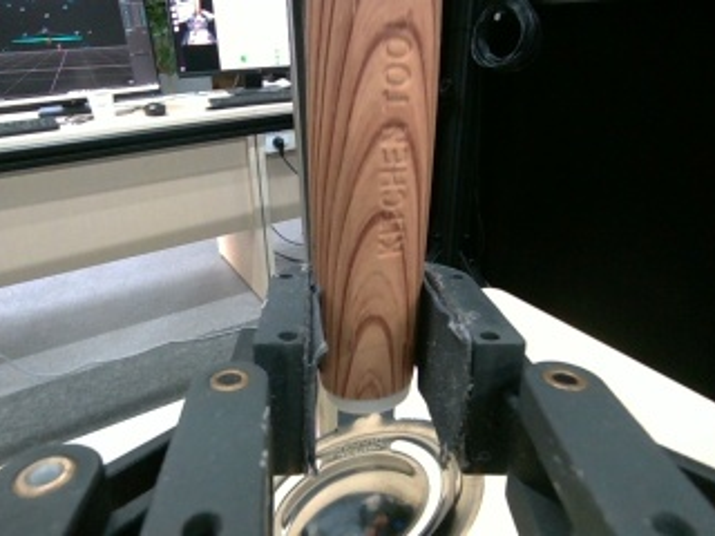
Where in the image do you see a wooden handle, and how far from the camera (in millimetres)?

(369, 190), 92 mm

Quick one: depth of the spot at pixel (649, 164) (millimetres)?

~1064 mm

